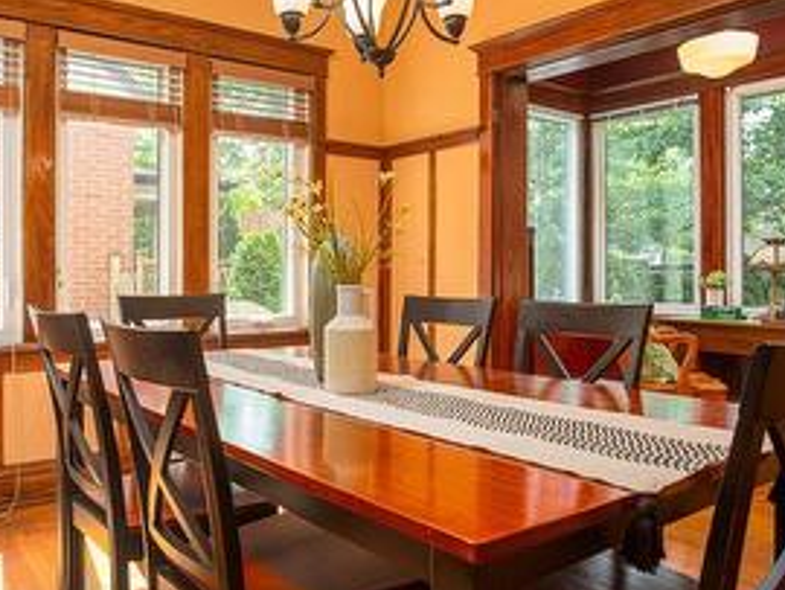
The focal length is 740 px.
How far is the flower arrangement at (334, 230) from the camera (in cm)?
195.9
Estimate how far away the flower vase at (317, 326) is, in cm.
203.5
